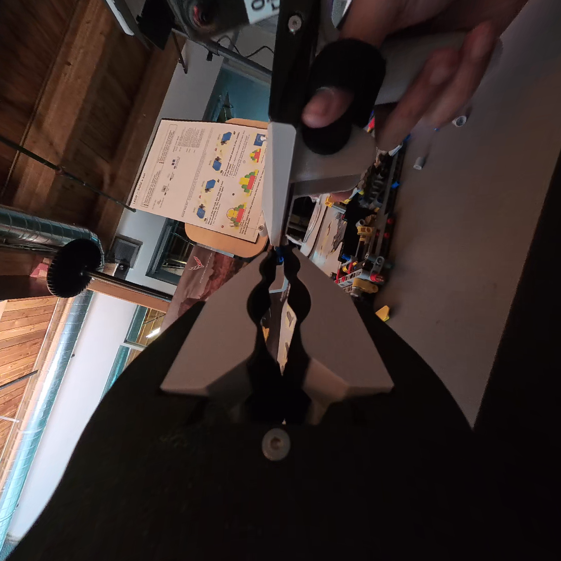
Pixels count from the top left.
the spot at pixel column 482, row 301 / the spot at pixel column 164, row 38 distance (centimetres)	100.6
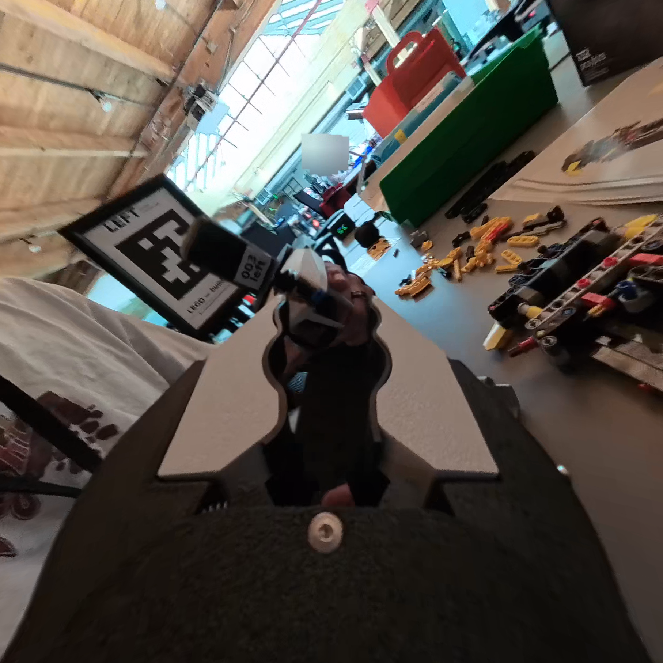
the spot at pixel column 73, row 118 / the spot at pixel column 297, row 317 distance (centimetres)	512.5
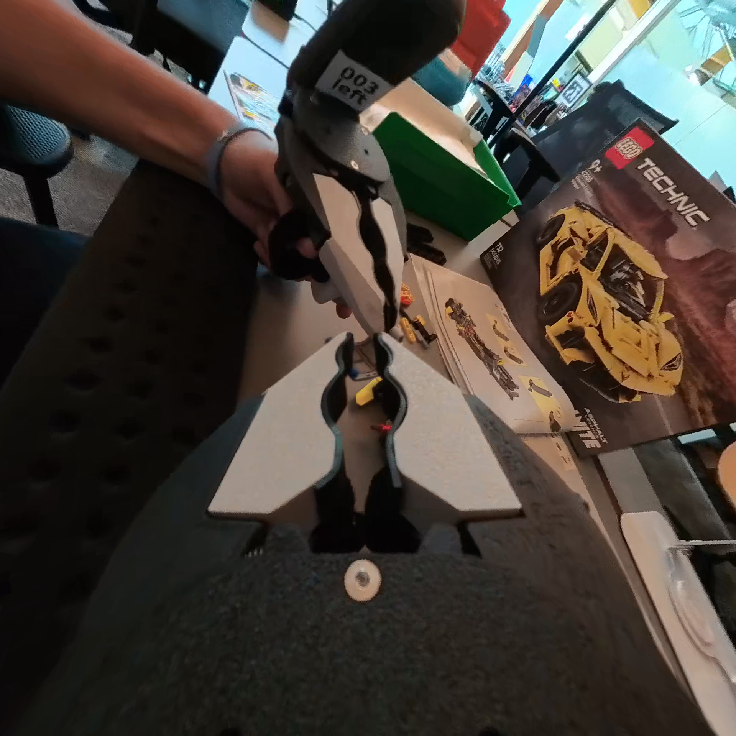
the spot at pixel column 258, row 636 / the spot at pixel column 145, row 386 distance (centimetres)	16.3
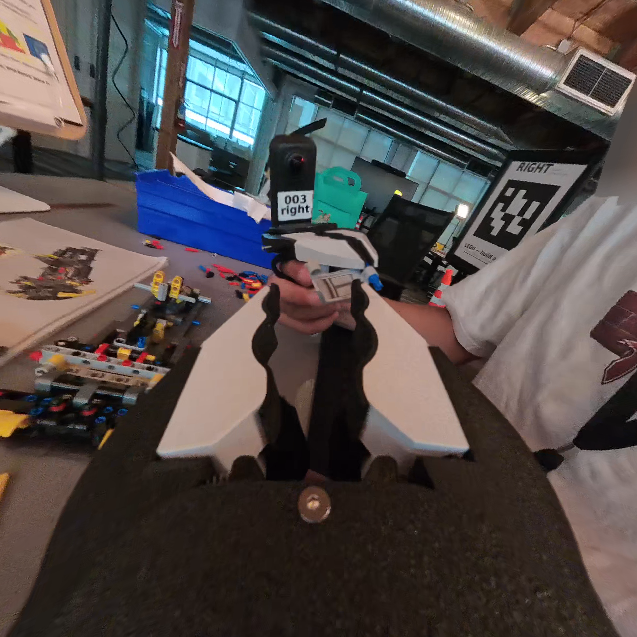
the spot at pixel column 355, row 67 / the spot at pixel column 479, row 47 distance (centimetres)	245.5
